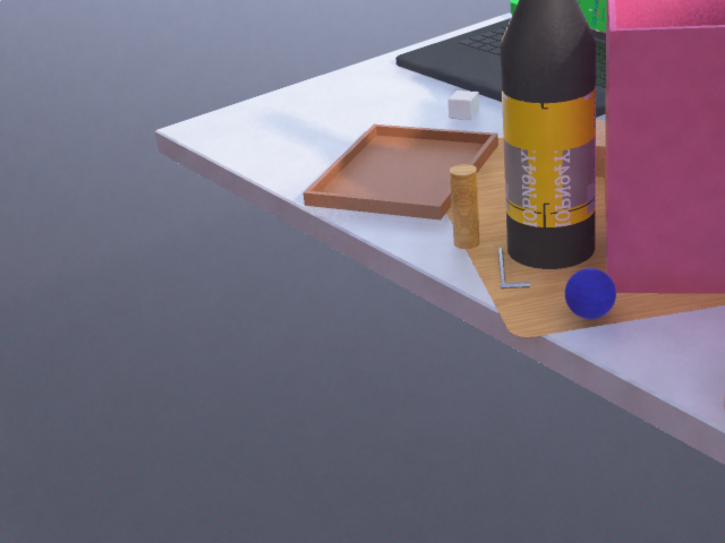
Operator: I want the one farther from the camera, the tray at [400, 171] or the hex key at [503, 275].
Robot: tray
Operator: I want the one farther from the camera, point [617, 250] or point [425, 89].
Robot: point [425, 89]
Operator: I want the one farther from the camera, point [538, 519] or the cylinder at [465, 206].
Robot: point [538, 519]
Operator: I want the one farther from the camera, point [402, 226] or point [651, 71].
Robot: point [402, 226]
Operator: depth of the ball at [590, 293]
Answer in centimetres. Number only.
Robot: 91.9
